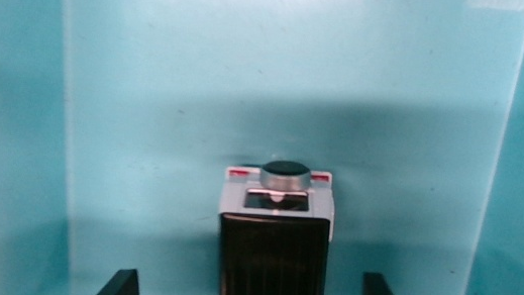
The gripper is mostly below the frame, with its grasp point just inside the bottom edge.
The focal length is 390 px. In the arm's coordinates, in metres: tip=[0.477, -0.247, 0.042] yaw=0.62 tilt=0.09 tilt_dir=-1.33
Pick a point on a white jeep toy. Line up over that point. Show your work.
White jeep toy: pixel (274, 286)
Going straight down, the gripper lands at: (254, 283)
Error right in the image ≈ 0.008 m
Error up in the image ≈ 0.001 m
Image right, in the arm's axes = (cos(yaw), sin(yaw)) = (cos(0.62), sin(0.62)) = (0.814, 0.581)
Image up, in the arm's axes = (-sin(yaw), cos(yaw)) = (-0.581, 0.814)
Move = error right × image right + error up × image up = 0.008 × (0.814, 0.581) + 0.001 × (-0.581, 0.814) = (0.006, 0.005) m
Target = tip + move = (0.477, -0.247) + (0.006, 0.005) = (0.483, -0.242) m
Distance to move = √(0.006² + 0.005²) = 0.008 m
Lined up already (within 0.02 m)? 0.008 < 0.02, so yes
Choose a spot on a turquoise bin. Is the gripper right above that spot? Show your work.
Turquoise bin: pixel (287, 48)
Going straight down, the gripper lands at: (254, 283)
Error right in the image ≈ 0.014 m
Error up in the image ≈ 0.097 m
Image right, in the arm's axes = (cos(yaw), sin(yaw)) = (cos(0.62), sin(0.62)) = (0.814, 0.581)
Image up, in the arm's axes = (-sin(yaw), cos(yaw)) = (-0.581, 0.814)
Move = error right × image right + error up × image up = 0.014 × (0.814, 0.581) + 0.097 × (-0.581, 0.814) = (-0.045, 0.087) m
Target = tip + move = (0.477, -0.247) + (-0.045, 0.087) = (0.432, -0.160) m
Distance to move = √((-0.045)² + 0.087²) = 0.098 m
Lined up (within 0.02 m)? 0.098 ≥ 0.02, so no
